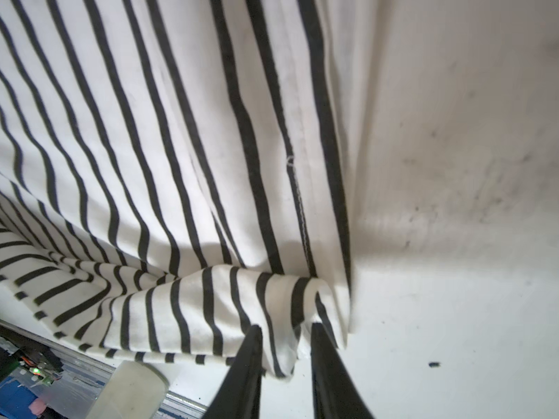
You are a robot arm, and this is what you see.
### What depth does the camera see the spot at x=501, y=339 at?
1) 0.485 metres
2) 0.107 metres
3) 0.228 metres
2

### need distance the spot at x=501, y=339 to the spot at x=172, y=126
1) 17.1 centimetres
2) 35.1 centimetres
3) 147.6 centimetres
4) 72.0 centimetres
1

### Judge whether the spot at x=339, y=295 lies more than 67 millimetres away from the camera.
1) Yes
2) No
1

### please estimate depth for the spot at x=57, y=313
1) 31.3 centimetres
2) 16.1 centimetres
2

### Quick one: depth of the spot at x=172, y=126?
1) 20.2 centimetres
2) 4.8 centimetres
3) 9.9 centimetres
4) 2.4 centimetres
3

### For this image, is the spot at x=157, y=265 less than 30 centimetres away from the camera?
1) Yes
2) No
1

